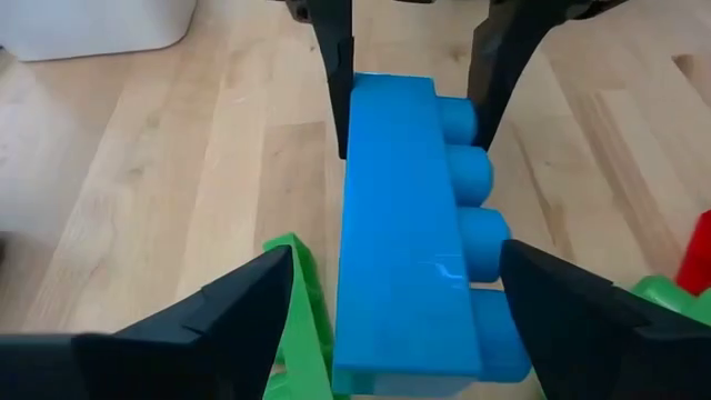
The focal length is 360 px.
Which direction and how far sideways to align the fingertips with the red block located at column 692, row 272?
0.170 m right
Which direction and how far sideways to align the fingertips with the long blue block located at column 423, row 343?
0.005 m right
Which direction and how far sideways to align the fingertips with the long green block located at column 300, row 382?
0.036 m left
The long green block located at column 300, row 382 - up or down from the gripper's centerline in the wrist image?
Down
Give me the depth of the long blue block located at column 423, row 343.
Approximately 0.081 m
What's the tool-frame vertical offset between the gripper's line and the red block located at column 692, row 272?
0.046 m down
In the wrist-mounted camera's picture, how far above or below the tool's aim does the long blue block located at column 423, row 343 appear?
0.002 m down
